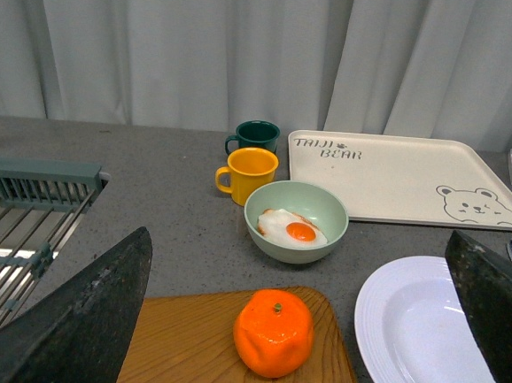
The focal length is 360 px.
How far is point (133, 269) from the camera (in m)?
0.086
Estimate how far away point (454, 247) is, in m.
0.096
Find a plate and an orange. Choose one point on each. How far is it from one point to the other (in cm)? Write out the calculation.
Plate: pixel (402, 180), depth: about 63.6 cm
Orange: pixel (273, 332), depth: about 30.5 cm
Difference in the image plane: about 27.4 cm
Depth difference = 63.6 - 30.5 = 33.1 cm
Distance = sqrt(difference in the image plane^2 + depth difference^2) = sqrt(27.4^2 + 33.1^2) = 43.0 cm
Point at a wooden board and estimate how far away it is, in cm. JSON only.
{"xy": [182, 342], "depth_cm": 34.7}
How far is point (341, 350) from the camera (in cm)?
35.3
